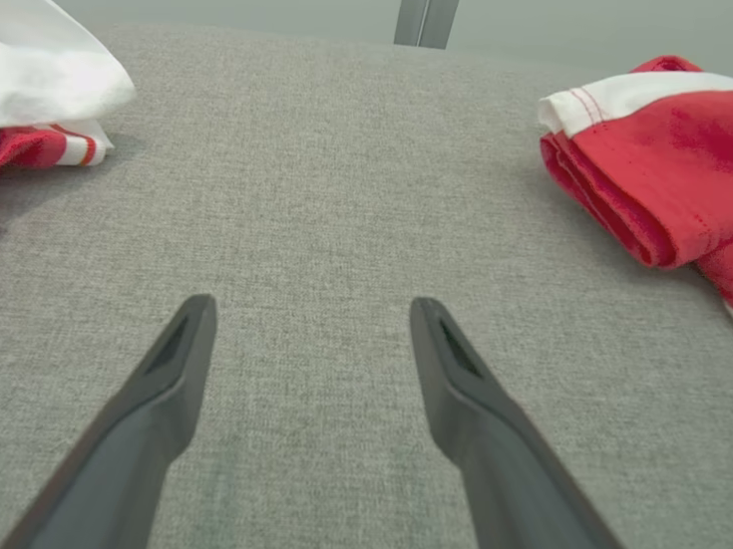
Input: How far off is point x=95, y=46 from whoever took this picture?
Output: 7.3 in
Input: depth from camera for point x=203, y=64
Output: 11.2 in
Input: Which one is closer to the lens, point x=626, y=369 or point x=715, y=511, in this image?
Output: point x=715, y=511
